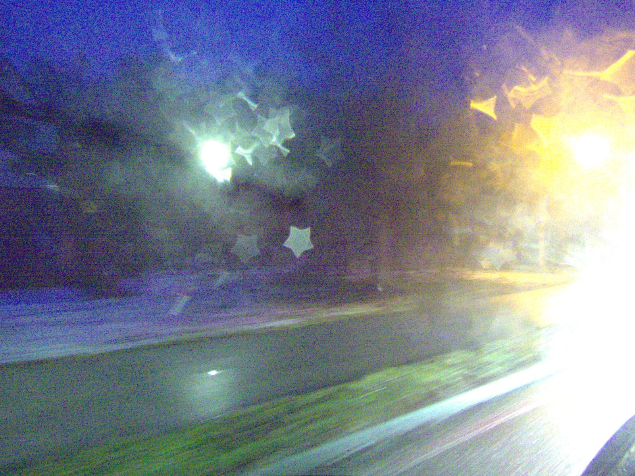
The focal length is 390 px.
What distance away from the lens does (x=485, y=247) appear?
21858 mm

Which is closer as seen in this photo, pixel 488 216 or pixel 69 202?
pixel 69 202

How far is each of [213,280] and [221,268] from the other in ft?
3.45

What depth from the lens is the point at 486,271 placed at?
17.7 meters

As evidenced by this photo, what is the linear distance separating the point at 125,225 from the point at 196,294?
9.04 meters

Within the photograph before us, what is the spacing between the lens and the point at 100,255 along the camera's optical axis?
1594 centimetres

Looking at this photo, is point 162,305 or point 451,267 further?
point 451,267

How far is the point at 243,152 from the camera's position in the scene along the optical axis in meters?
43.9

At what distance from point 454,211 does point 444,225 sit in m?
2.01

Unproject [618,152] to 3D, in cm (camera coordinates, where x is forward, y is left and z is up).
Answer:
(1848, -1405, 384)

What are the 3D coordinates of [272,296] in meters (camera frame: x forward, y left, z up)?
(10.22, 1.18, -1.45)

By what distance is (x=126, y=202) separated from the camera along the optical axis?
19405 mm

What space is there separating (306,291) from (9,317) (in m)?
6.74

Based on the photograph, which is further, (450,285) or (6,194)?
(6,194)

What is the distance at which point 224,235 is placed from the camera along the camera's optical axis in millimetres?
17230

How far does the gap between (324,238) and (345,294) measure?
25.6ft

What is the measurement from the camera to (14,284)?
52.7ft

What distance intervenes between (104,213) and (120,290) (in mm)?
6354

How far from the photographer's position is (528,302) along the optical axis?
8.56 metres

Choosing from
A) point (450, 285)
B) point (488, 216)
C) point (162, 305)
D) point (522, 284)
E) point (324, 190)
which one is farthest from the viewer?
point (488, 216)

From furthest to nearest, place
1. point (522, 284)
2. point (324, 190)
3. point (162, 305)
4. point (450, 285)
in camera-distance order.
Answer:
point (324, 190), point (450, 285), point (522, 284), point (162, 305)

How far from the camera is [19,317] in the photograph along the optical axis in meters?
7.90

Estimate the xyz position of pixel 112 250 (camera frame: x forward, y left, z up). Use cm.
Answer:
(1608, 839, -50)
